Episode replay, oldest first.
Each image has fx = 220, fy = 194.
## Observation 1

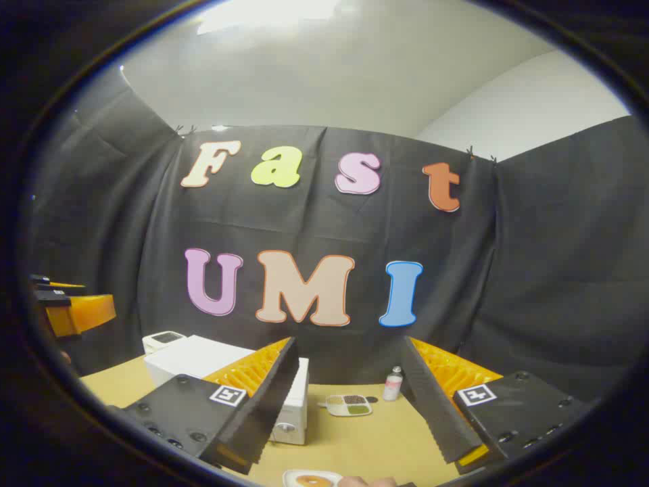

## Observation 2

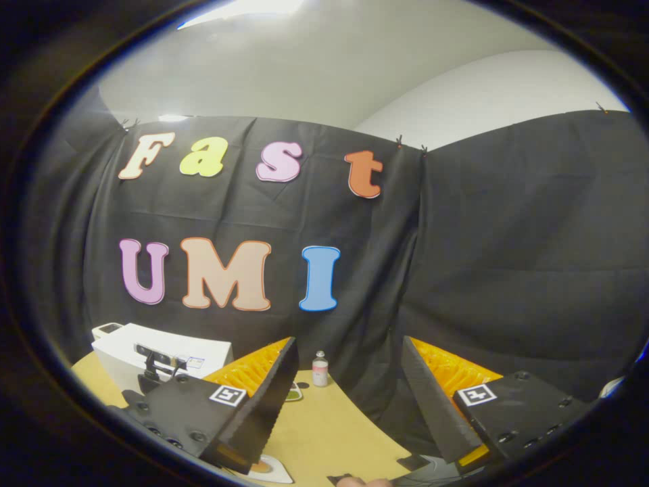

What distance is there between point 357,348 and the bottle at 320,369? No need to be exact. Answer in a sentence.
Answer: Going straight from point 357,348 to the bottle at 320,369 covers 283 mm.
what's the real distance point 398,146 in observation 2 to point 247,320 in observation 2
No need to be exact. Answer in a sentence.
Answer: Going straight from point 398,146 in observation 2 to point 247,320 in observation 2 covers 1245 mm.
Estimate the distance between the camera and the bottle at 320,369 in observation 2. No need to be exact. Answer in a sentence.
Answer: The camera sees the bottle at 320,369 in observation 2 at a depth of 717 mm.
